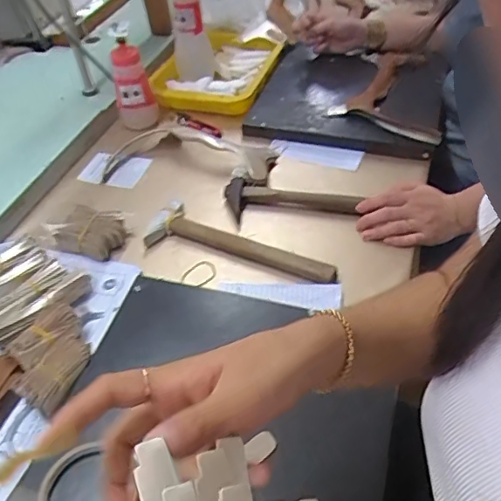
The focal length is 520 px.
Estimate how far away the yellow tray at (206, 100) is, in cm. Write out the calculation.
Edge pixels: (149, 81), (284, 44)
True span across the line of sight ≈ 25.6 cm
Span in pixels = √((284 − 149)² + (81 − 44)²) = 140 px
Depth = focal length × true span / span in pixels = 520 × 25.6 / 140 = 95.1 cm
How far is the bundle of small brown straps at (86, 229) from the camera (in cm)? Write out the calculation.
Edge pixels: (44, 224), (126, 239)
True span across the line of sight ≈ 10.8 cm
Span in pixels = √((126 − 44)² + (239 − 224)²) = 83 px
Depth = focal length × true span / span in pixels = 520 × 10.8 / 83 = 67.7 cm
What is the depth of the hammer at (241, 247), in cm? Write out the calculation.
Edge pixels: (146, 231), (337, 270)
True span across the line of sight ≈ 24.6 cm
Span in pixels = √((337 − 146)² + (270 − 231)²) = 195 px
Depth = focal length × true span / span in pixels = 520 × 24.6 / 195 = 65.6 cm
